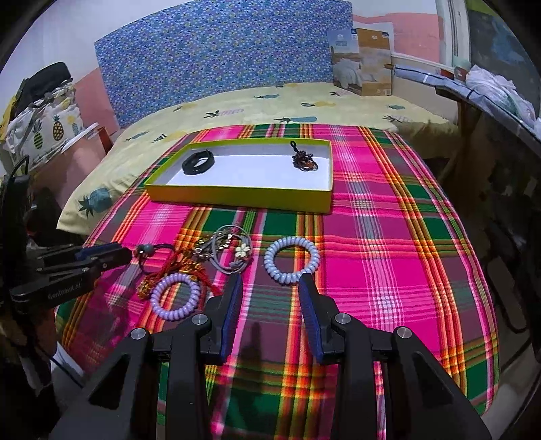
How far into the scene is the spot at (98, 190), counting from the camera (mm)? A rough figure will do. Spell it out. Five hundred forty-three millimetres.
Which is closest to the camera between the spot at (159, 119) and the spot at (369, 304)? The spot at (369, 304).
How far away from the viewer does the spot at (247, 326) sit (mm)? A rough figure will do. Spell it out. One hundred fifty-nine millimetres.
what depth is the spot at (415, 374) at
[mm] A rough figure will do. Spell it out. Forty-two millimetres.
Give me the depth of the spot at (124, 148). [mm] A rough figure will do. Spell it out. Seven hundred eighty-four millimetres.
